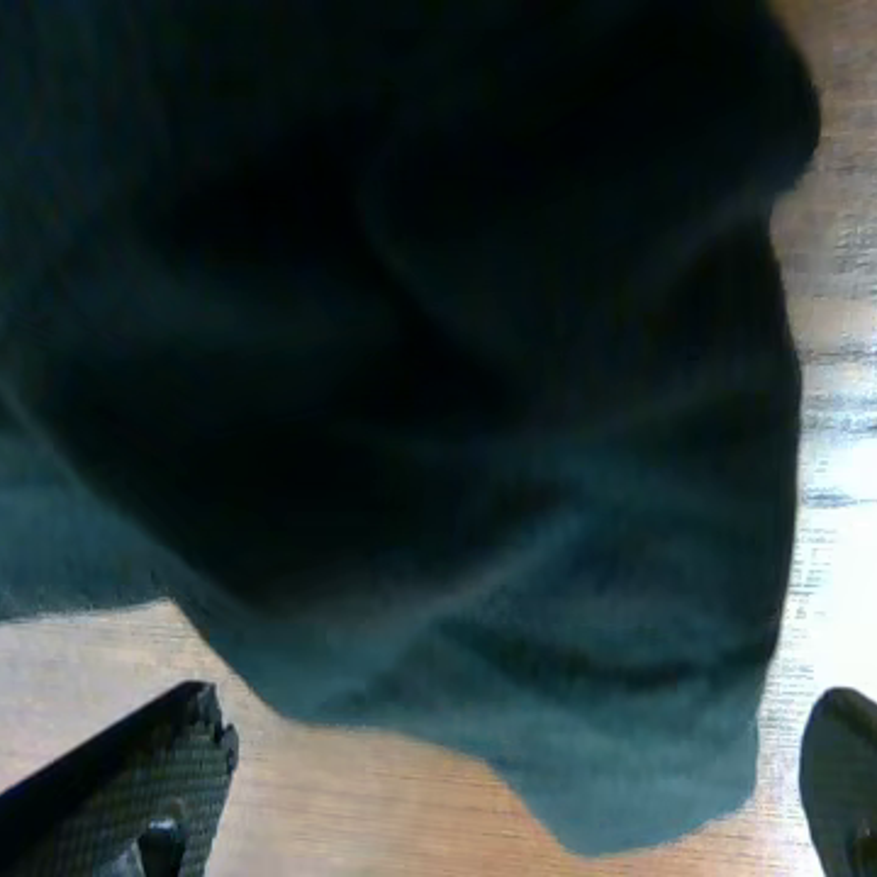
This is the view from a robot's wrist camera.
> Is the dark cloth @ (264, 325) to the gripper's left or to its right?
left
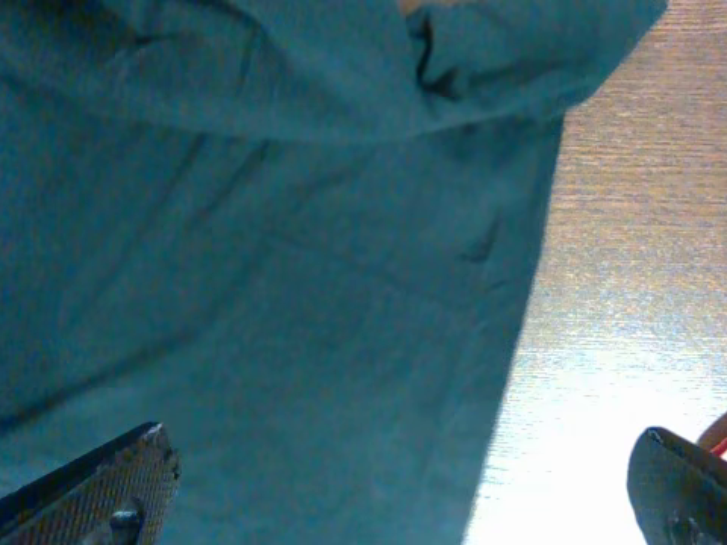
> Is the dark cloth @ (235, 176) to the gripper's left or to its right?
left
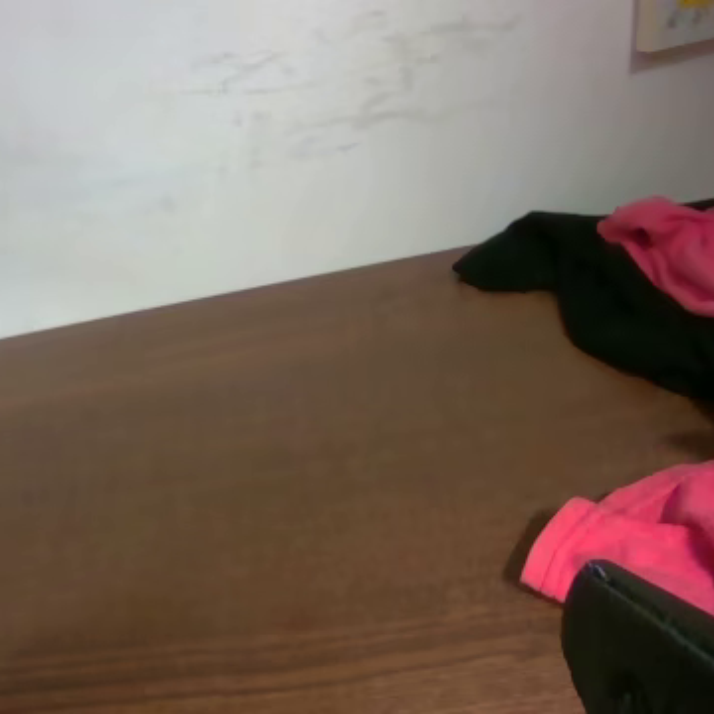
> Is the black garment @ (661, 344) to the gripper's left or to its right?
right
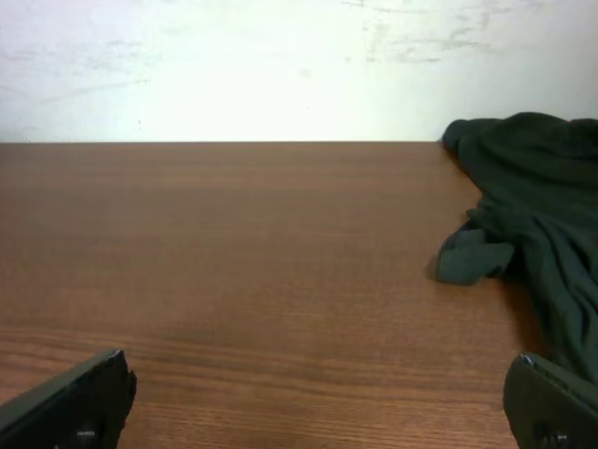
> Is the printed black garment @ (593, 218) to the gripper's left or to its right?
right
